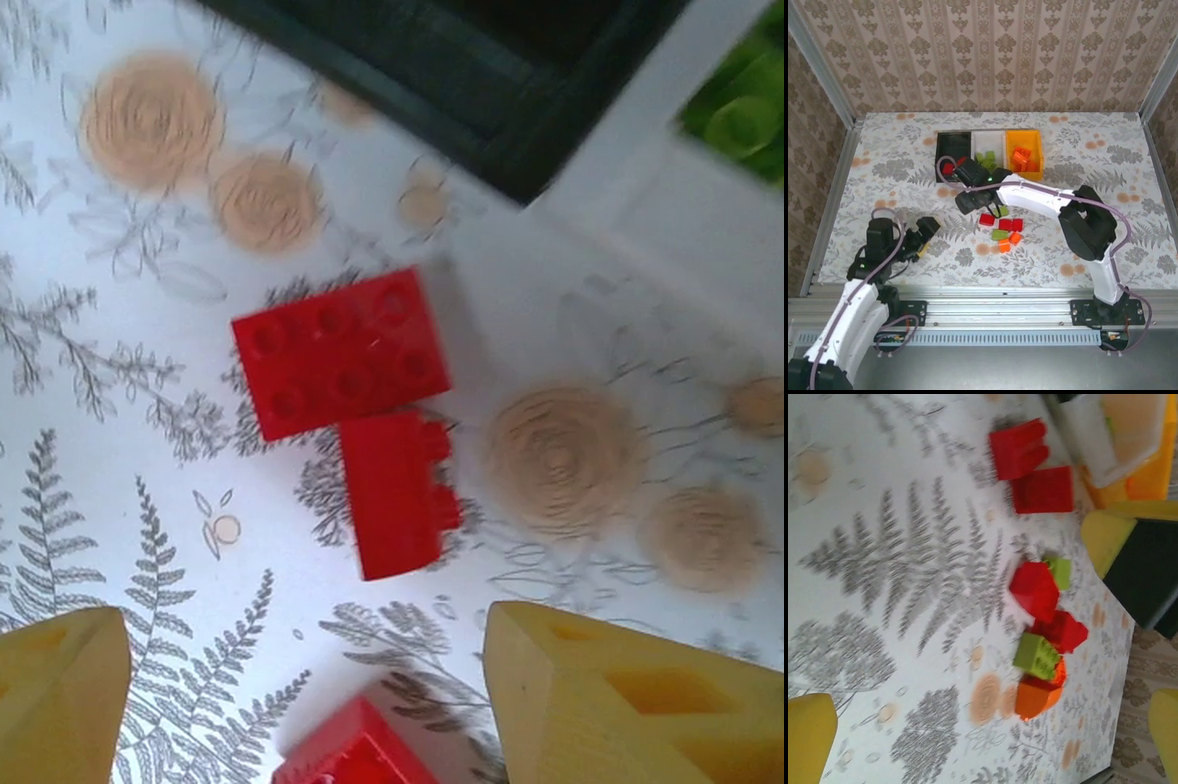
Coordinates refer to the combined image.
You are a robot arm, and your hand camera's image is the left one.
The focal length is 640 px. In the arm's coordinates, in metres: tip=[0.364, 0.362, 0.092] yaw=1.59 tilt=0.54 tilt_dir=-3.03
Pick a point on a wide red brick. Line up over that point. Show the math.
Wide red brick: at (340, 350)
Going straight down, the gripper lands at: (320, 553)
Error right in the image ≈ 0.007 m
Error up in the image ≈ 0.051 m
Image right, in the arm's axes = (cos(yaw), sin(yaw)) = (cos(1.59), sin(1.59)) = (-0.019, 1.000)
Image up, in the arm's axes = (-sin(yaw), cos(yaw)) = (-1.000, -0.019)
Move = error right * image right + error up * image up = 0.007 * (-0.019, 1.000) + 0.051 * (-1.000, -0.019) = (-0.051, 0.006) m
New position = tip + move = (0.364, 0.362) + (-0.051, 0.006) = (0.313, 0.368) m
Length of the move = sqrt((-0.051)^2 + 0.006^2) = 0.051 m
Lined up already (within 0.02 m)? 0.051 >= 0.02, so no
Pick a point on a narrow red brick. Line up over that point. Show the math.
Narrow red brick: at (402, 492)
Going straight down, the gripper lands at: (320, 553)
Error right in the image ≈ 0.020 m
Error up in the image ≈ 0.017 m
Image right, in the arm's axes = (cos(yaw), sin(yaw)) = (cos(1.59), sin(1.59)) = (-0.019, 1.000)
Image up, in the arm's axes = (-sin(yaw), cos(yaw)) = (-1.000, -0.019)
Move = error right * image right + error up * image up = 0.020 * (-0.019, 1.000) + 0.017 * (-1.000, -0.019) = (-0.017, 0.020) m
New position = tip + move = (0.364, 0.362) + (-0.017, 0.020) = (0.347, 0.382) m
Length of the move = sqrt((-0.017)^2 + 0.020^2) = 0.026 m
Lined up already (within 0.02 m)? 0.026 >= 0.02, so no
